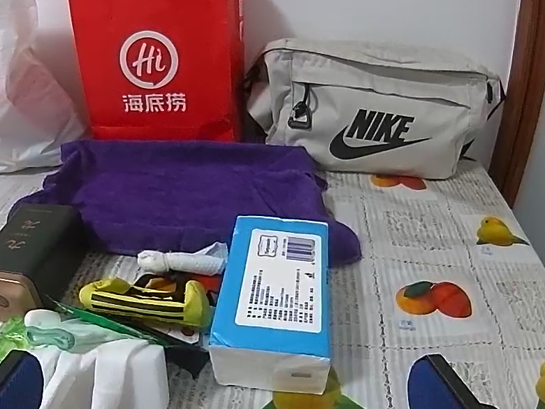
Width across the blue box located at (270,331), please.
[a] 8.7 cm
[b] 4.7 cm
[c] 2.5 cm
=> [a] 8.7 cm
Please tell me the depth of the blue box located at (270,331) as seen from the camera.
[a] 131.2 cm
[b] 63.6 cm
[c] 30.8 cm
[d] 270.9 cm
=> [c] 30.8 cm
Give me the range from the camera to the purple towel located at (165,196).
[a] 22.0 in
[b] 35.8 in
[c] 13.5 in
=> [a] 22.0 in
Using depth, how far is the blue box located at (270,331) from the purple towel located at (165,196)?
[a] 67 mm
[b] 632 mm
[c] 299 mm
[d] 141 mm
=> [c] 299 mm
